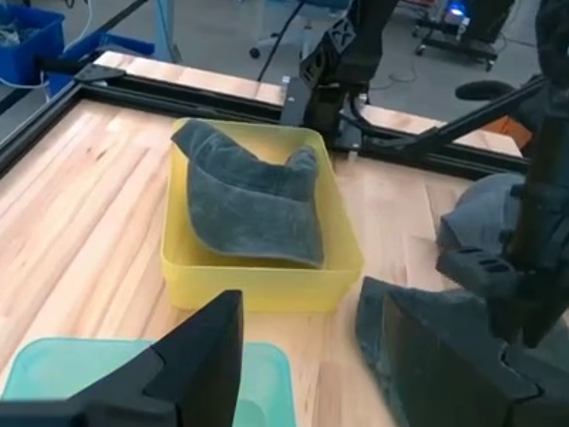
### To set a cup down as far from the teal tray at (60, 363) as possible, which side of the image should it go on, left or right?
right

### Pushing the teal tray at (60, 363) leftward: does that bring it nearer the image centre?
no

